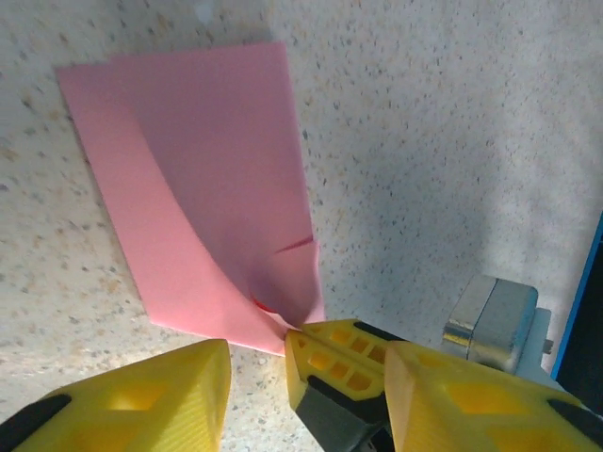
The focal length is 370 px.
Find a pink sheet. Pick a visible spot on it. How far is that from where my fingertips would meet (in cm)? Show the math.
Where the fingertips would meet: at (306, 360), depth ≈ 9.3 cm
Pink sheet: at (187, 132), depth ≈ 15.6 cm
Ahead = object depth - fingertip depth = 15.6 - 9.3 = 6.3 cm
Right of the fingertips ≈ -5.0 cm
Down from the fingertips ≈ -7.4 cm
Distance = √(ahead² + right² + down²) = √(6.3² + (-5.0)² + (-7.4)²) = 10.9 cm
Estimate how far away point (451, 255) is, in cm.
31.0
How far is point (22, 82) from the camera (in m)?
0.120
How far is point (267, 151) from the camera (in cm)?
18.2
